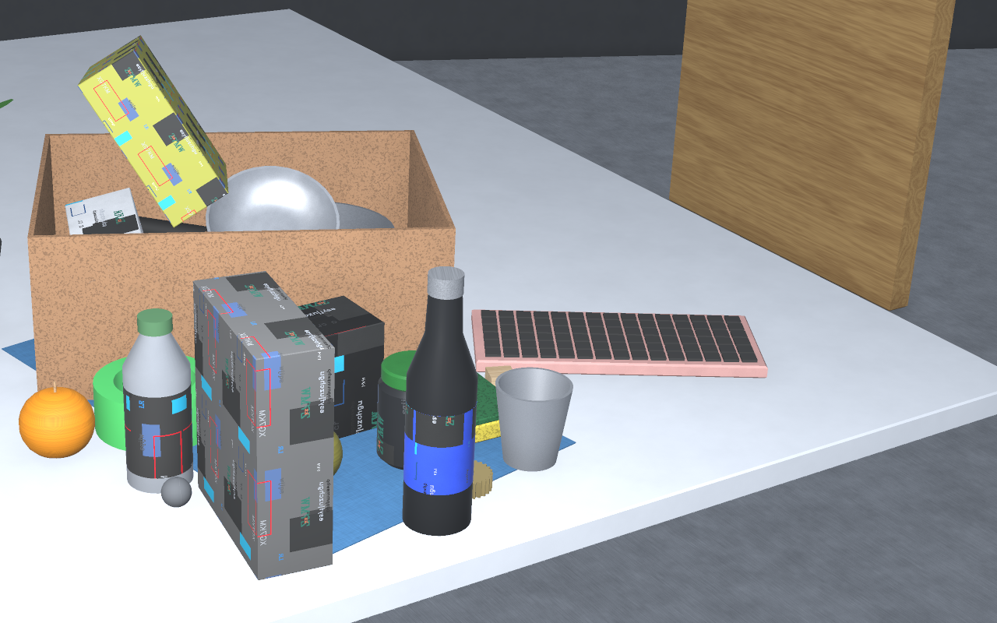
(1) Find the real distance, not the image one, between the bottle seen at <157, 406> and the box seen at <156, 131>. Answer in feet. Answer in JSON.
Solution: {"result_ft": 1.0}
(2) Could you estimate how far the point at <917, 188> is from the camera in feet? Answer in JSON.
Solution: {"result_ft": 11.6}
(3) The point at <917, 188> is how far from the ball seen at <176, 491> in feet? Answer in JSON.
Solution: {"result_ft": 7.7}
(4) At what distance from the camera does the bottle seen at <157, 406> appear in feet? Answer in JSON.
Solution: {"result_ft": 4.9}
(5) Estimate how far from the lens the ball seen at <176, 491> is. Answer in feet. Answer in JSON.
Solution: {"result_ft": 4.9}
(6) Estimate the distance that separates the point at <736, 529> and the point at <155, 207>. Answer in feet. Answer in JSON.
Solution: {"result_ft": 4.1}
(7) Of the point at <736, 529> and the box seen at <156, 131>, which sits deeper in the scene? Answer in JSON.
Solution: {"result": "point at <736, 529>"}
